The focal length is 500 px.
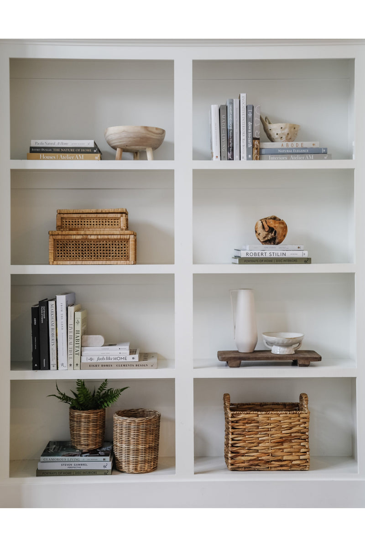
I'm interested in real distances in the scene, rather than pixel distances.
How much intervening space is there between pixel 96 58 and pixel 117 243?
0.87m

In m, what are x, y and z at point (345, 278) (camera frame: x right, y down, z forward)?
(0.85, 0.02, 2.63)

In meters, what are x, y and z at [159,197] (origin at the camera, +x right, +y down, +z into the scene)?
(-0.12, -0.39, 2.61)

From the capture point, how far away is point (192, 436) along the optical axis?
2363mm

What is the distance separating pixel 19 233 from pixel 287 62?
5.37 feet

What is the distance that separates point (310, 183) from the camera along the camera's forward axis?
8.60 ft

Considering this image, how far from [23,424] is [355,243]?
188 centimetres

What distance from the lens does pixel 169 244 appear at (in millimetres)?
2625

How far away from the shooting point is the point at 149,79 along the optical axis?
2.60 m

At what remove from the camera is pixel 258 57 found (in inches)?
92.7

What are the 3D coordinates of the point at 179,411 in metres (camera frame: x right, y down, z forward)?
(-0.01, 0.65, 2.36)

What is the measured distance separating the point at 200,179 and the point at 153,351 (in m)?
0.92

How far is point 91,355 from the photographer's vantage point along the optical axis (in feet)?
7.83

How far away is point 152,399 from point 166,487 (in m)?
0.45

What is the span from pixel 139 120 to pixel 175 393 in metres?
1.39

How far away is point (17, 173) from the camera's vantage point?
2582mm

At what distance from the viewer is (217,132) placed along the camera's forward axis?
7.77 ft

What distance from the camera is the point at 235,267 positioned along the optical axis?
7.71ft
